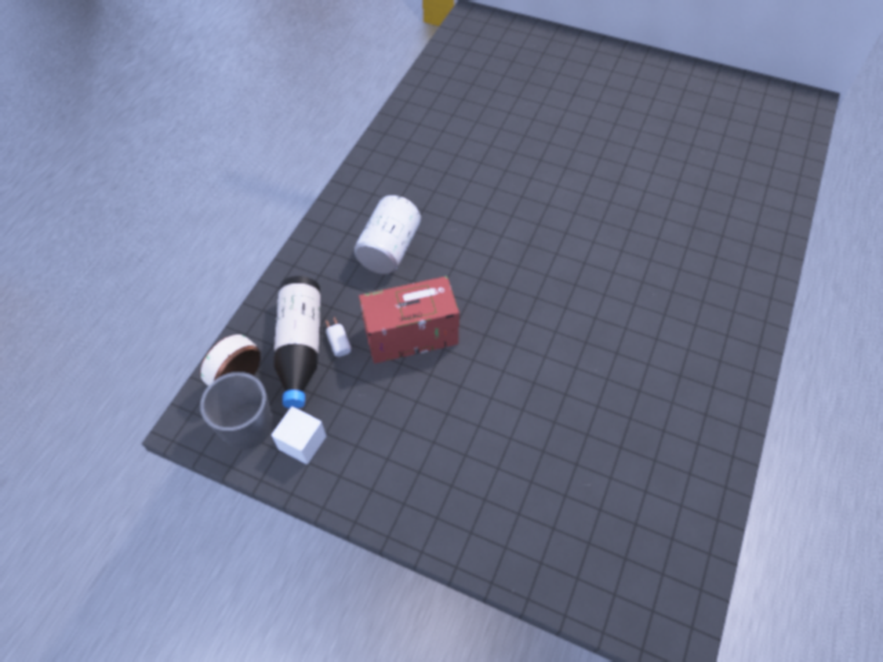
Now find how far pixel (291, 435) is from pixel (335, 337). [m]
0.180m
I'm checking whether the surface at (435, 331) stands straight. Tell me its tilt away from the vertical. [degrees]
0°
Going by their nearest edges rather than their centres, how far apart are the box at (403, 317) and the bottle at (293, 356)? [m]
0.066m
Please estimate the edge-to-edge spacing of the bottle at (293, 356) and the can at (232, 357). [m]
0.020m
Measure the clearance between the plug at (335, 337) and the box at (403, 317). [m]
0.028m
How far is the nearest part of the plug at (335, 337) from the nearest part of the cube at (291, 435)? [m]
0.115m
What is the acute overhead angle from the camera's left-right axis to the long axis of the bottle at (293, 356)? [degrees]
87°
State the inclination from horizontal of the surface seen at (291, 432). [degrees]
0°
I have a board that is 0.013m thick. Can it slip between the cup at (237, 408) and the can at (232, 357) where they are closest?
no
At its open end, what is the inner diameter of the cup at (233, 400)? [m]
0.078m
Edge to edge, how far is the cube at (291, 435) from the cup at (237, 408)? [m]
0.020m
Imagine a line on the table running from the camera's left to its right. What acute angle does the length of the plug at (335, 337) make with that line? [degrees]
68°
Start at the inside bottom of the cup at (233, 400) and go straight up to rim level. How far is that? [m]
0.075m
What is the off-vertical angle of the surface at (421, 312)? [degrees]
89°
